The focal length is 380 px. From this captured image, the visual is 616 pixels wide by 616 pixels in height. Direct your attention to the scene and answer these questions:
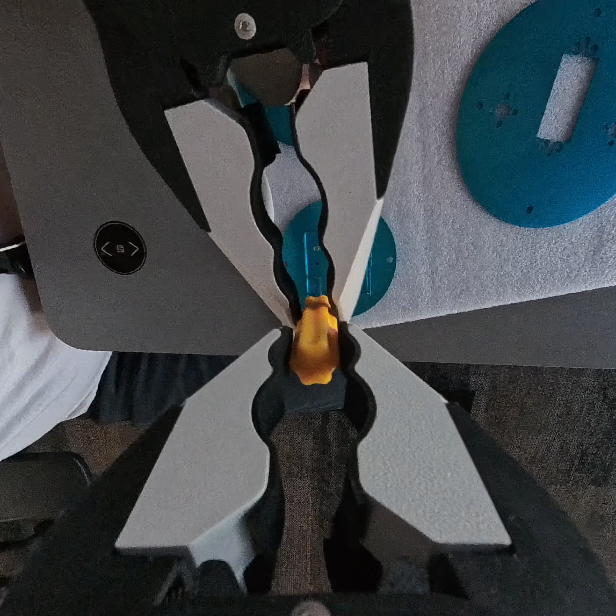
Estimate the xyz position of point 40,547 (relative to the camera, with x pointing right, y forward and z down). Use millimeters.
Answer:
(-45, 59, 41)

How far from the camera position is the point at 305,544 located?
3.967 ft

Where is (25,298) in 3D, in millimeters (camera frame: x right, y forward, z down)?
(-209, 289, -2)

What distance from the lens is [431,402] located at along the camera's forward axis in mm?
92

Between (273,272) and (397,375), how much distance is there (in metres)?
0.076

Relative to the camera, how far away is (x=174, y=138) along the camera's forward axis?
139 mm

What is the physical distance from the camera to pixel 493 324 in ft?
0.905

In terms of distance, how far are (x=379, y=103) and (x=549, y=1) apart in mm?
175

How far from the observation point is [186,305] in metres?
0.279

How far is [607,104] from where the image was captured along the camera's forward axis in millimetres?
238

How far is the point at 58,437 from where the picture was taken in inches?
44.39

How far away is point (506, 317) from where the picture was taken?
275 millimetres

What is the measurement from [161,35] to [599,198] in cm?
26.2

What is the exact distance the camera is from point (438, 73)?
0.786 feet

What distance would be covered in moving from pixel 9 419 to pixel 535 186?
16.76 inches

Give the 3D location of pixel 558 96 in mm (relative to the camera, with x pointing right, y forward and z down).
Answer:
(148, 239, -119)

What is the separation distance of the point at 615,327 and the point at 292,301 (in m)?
0.260
